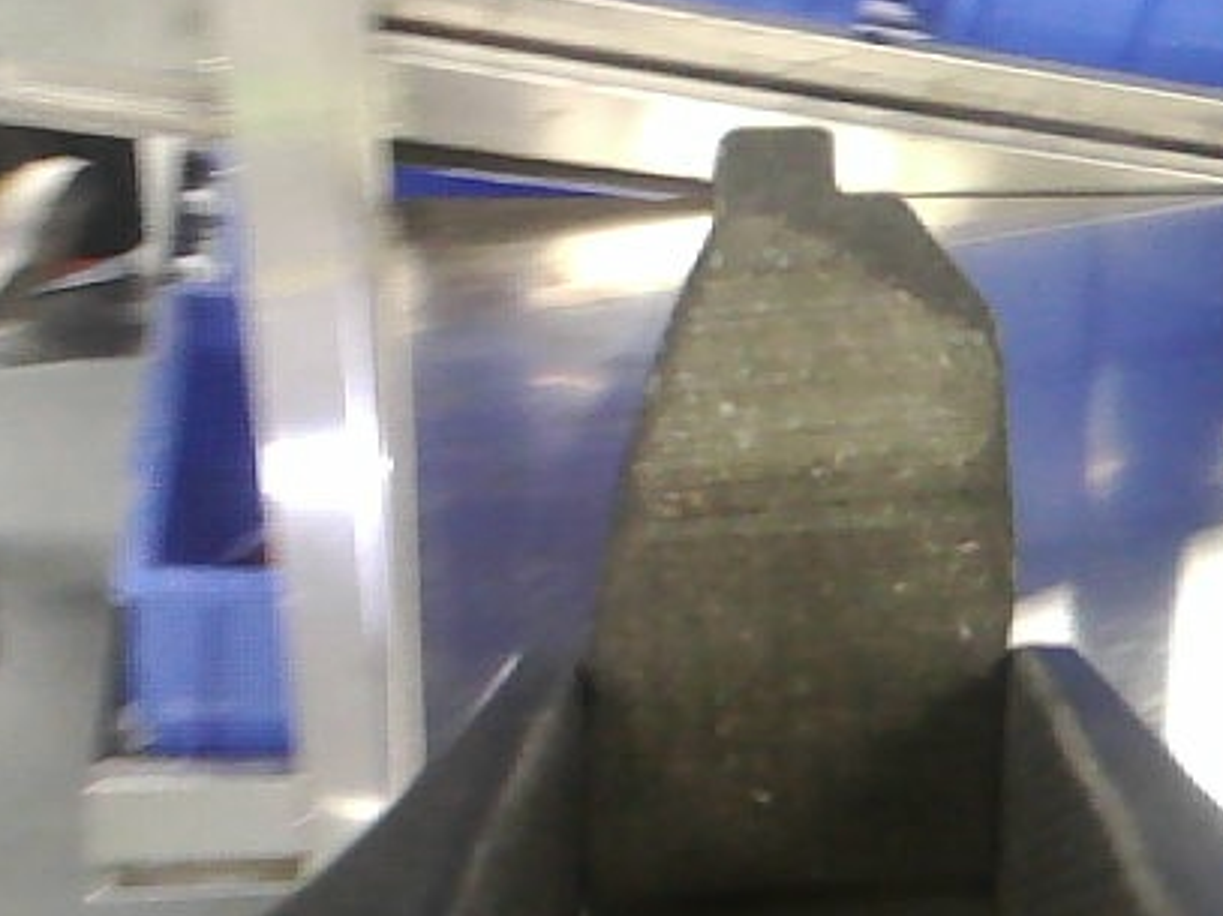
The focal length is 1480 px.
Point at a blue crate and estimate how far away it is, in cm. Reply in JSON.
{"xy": [196, 584], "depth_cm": 88.7}
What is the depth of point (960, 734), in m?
0.115
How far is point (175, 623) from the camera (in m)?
0.897
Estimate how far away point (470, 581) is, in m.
0.481
